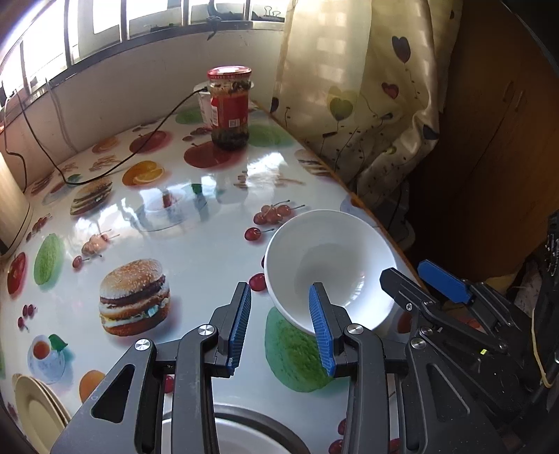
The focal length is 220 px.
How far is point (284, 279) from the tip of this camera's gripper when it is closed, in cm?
3.4

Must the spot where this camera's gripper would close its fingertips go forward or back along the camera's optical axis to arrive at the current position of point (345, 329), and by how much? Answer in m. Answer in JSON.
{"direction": "back", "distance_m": 0.054}

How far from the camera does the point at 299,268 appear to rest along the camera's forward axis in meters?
0.178

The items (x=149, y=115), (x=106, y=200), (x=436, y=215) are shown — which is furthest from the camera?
(x=436, y=215)

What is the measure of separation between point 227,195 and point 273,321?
6.58 inches

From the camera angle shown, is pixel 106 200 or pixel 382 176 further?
pixel 382 176

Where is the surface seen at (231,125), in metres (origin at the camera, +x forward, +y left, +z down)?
(0.294, 0.072, -0.167)

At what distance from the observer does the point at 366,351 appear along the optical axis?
0.202 ft

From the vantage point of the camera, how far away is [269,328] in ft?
0.603

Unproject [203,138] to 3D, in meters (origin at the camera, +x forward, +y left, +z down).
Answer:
(0.352, 0.138, -0.176)

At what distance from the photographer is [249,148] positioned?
1.111 feet

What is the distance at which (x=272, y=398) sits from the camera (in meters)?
0.145

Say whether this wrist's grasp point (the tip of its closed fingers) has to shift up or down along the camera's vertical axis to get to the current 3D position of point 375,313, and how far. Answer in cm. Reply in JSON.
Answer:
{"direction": "down", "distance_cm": 2.6}

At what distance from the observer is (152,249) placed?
0.707ft

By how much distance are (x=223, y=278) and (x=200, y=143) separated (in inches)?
10.34

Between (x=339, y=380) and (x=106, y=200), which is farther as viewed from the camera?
(x=106, y=200)

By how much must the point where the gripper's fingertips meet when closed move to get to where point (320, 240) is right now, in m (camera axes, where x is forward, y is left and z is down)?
(0.057, -0.038, -0.029)

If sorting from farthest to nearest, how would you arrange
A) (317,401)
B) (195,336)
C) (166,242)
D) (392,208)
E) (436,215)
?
(436,215), (392,208), (166,242), (317,401), (195,336)

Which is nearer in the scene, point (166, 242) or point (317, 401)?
point (317, 401)

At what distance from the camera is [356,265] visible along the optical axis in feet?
0.613

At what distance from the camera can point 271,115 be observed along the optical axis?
0.440 m

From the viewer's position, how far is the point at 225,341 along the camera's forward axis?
73mm

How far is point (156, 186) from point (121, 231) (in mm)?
86

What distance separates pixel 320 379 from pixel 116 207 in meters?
0.329

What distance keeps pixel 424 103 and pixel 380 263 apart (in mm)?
412

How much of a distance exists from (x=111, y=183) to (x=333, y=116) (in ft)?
1.443

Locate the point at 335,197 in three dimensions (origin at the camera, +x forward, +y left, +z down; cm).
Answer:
(28.4, -8.0, -5.0)
